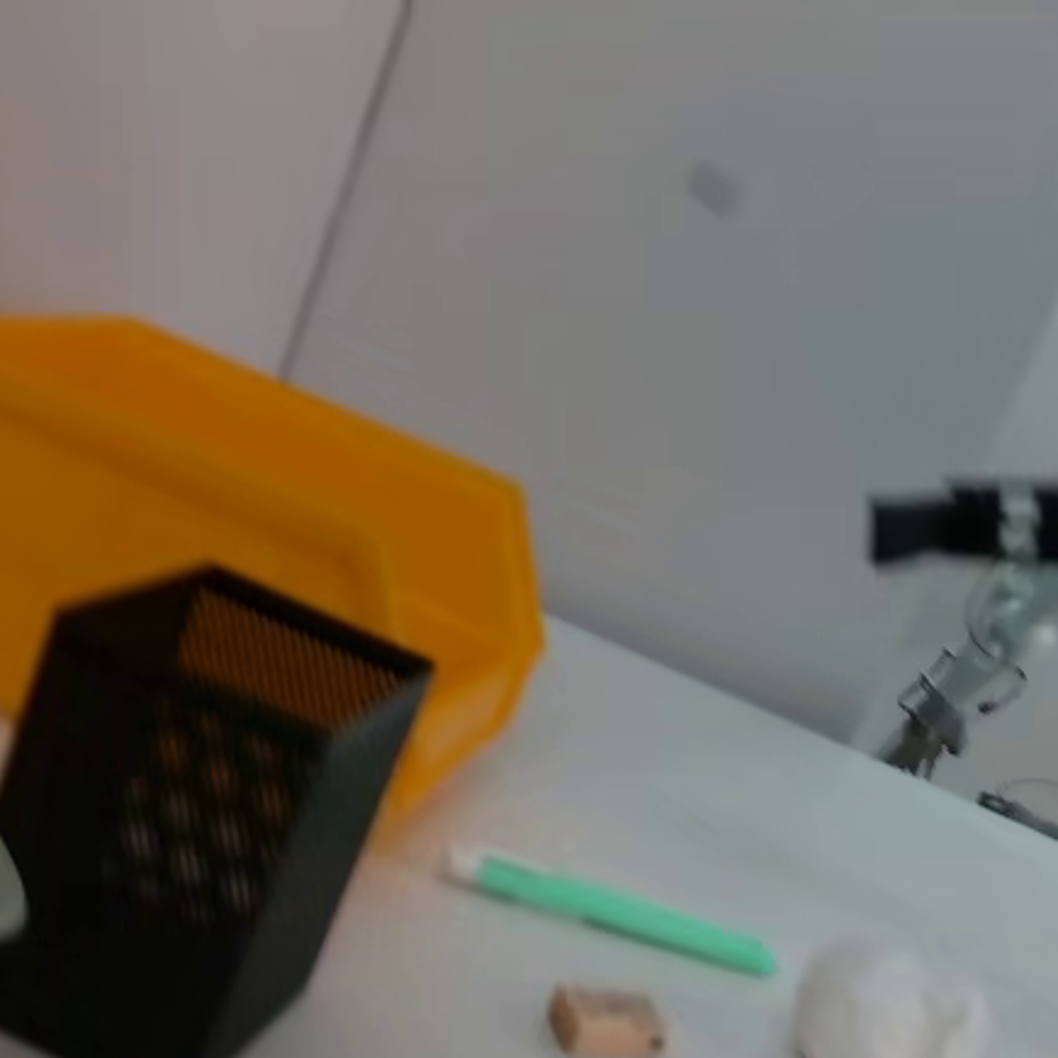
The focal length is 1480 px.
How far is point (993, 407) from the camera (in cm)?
83.5
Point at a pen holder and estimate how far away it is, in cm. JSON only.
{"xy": [178, 854], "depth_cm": 35.0}
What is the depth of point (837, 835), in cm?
70.3
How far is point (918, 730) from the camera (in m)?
2.171
